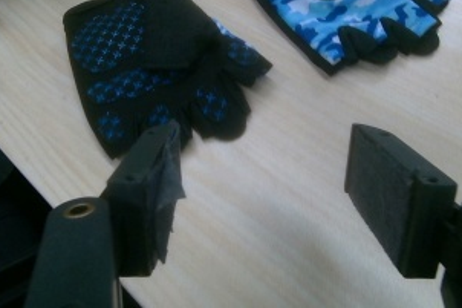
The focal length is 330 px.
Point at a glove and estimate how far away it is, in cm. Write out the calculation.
Pixel: (357, 14)
Edge pixels: (265, 7), (442, 7)
Apparent size = 442 − 265 = 177 px
Physical size ≈ 10.1 cm
Distance from the camera = focal length × physical size / apparent size = 330 × 10.1 / 177 = 18.8 cm
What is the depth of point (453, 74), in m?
0.166
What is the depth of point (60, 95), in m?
0.182
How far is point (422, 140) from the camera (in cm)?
14.9
